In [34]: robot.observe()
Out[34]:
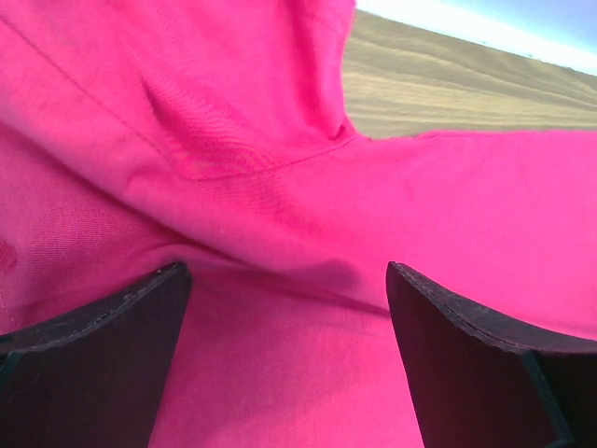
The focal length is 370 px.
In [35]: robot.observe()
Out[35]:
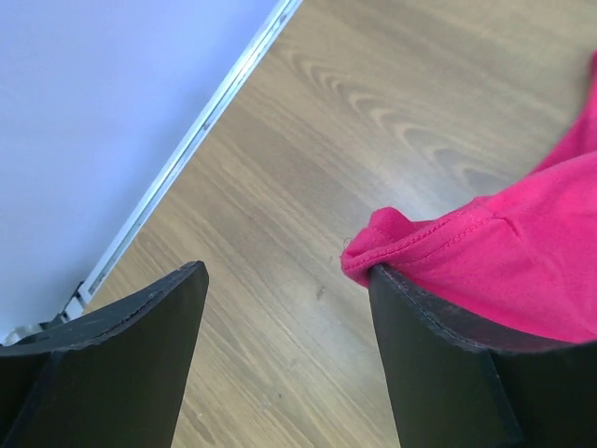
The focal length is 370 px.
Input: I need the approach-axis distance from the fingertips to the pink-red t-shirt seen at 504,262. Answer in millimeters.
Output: 34 mm ahead.
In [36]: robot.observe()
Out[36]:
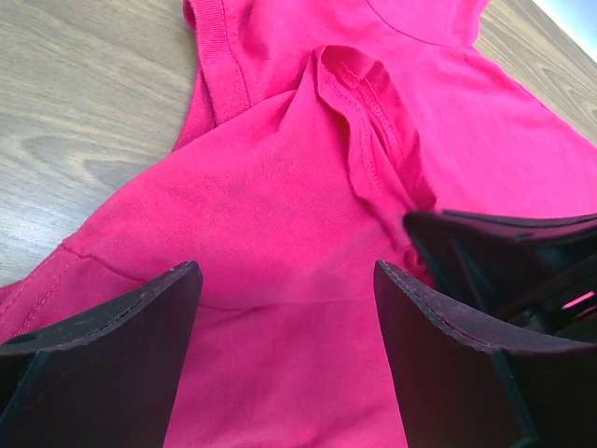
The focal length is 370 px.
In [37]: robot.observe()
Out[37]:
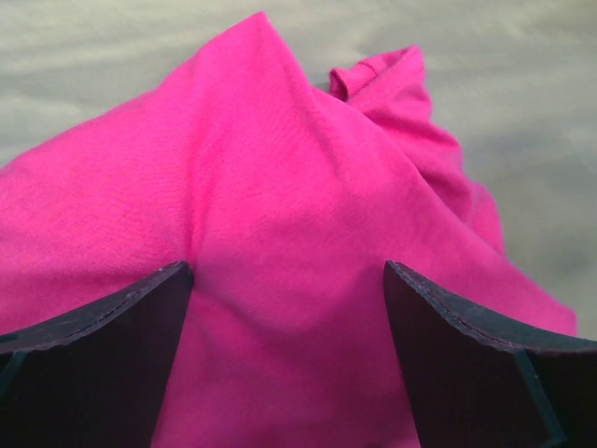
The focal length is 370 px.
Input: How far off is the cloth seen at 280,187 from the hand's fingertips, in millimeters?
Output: My estimate: 33 mm.
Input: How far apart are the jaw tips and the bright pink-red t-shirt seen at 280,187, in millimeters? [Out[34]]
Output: Looks like 38 mm.
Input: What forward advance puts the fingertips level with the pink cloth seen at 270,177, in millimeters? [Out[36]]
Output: Around 58 mm to go.
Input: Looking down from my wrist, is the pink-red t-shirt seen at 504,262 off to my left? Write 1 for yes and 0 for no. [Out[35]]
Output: 0
